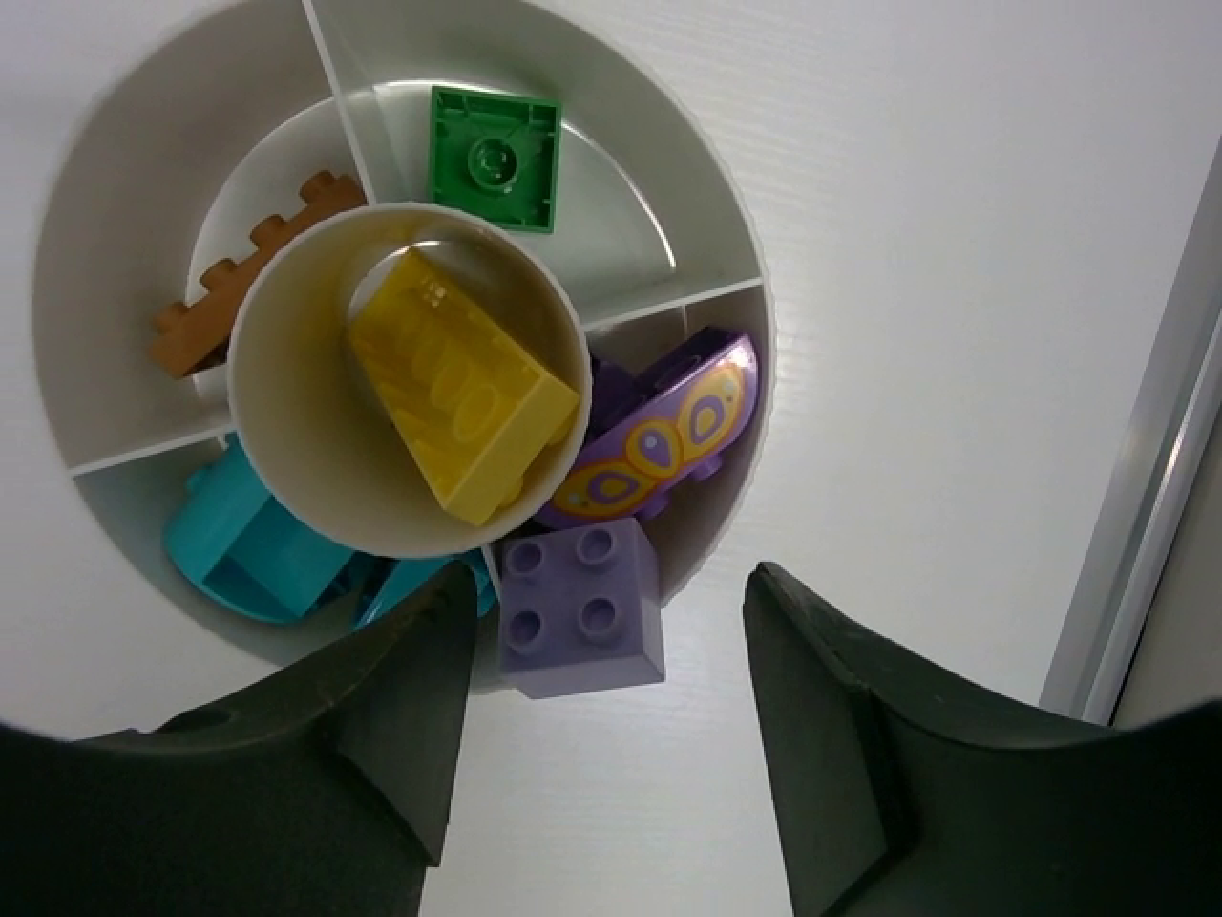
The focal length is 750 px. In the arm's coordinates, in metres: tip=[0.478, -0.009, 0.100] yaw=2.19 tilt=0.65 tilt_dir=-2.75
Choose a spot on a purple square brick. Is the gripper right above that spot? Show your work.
Purple square brick: pixel (581, 610)
Going straight down, the gripper lands at: (605, 571)
Gap right in the image ≈ -0.006 m
Gap up in the image ≈ -0.007 m
Image right, in the arm's axes = (cos(yaw), sin(yaw)) = (cos(2.19), sin(2.19)) = (-0.580, 0.814)
Image up, in the arm's axes = (-sin(yaw), cos(yaw)) = (-0.814, -0.580)
Move = gap right × image right + gap up × image up = -0.006 × (-0.580, 0.814) + (-0.007) × (-0.814, -0.580) = (0.009, -0.001) m
New position = tip + move = (0.478, -0.009) + (0.009, -0.001) = (0.487, -0.010) m
Length of the move = √(0.009² + (-0.001)²) = 0.009 m
Lined up (within 0.02 m)? 0.009 < 0.02, so yes
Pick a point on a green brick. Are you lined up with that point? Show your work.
Green brick: pixel (495, 159)
Going straight down, the gripper lands at: (605, 571)
Gap right in the image ≈ -0.018 m
Gap up in the image ≈ 0.089 m
Image right, in the arm's axes = (cos(yaw), sin(yaw)) = (cos(2.19), sin(2.19)) = (-0.580, 0.814)
Image up, in the arm's axes = (-sin(yaw), cos(yaw)) = (-0.814, -0.580)
Move = gap right × image right + gap up × image up = -0.018 × (-0.580, 0.814) + 0.089 × (-0.814, -0.580) = (-0.062, -0.066) m
New position = tip + move = (0.478, -0.009) + (-0.062, -0.066) = (0.416, -0.075) m
Length of the move = √((-0.062)² + (-0.066)²) = 0.091 m
Lined up (within 0.02 m)? 0.091 ≥ 0.02, so no
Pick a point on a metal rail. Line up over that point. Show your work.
Metal rail: pixel (1148, 442)
Going straight down, the gripper lands at: (605, 571)
Gap right in the image ≈ 0.245 m
Gap up in the image ≈ -0.004 m
Image right, in the arm's axes = (cos(yaw), sin(yaw)) = (cos(2.19), sin(2.19)) = (-0.580, 0.814)
Image up, in the arm's axes = (-sin(yaw), cos(yaw)) = (-0.814, -0.580)
Move = gap right × image right + gap up × image up = 0.245 × (-0.580, 0.814) + (-0.004) × (-0.814, -0.580) = (-0.139, 0.202) m
New position = tip + move = (0.478, -0.009) + (-0.139, 0.202) = (0.339, 0.193) m
Length of the move = √((-0.139)² + 0.202²) = 0.245 m
Lined up already (within 0.02 m)? 0.245 ≥ 0.02, so no
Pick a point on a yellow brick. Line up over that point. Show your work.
Yellow brick: pixel (459, 409)
Going straight down, the gripper lands at: (605, 571)
Gap right in the image ≈ -0.028 m
Gap up in the image ≈ 0.033 m
Image right, in the arm's axes = (cos(yaw), sin(yaw)) = (cos(2.19), sin(2.19)) = (-0.580, 0.814)
Image up, in the arm's axes = (-sin(yaw), cos(yaw)) = (-0.814, -0.580)
Move = gap right × image right + gap up × image up = -0.028 × (-0.580, 0.814) + 0.033 × (-0.814, -0.580) = (-0.011, -0.042) m
New position = tip + move = (0.478, -0.009) + (-0.011, -0.042) = (0.467, -0.051) m
Length of the move = √((-0.011)² + (-0.042)²) = 0.043 m
Lined up already (within 0.02 m)? 0.043 ≥ 0.02, so no
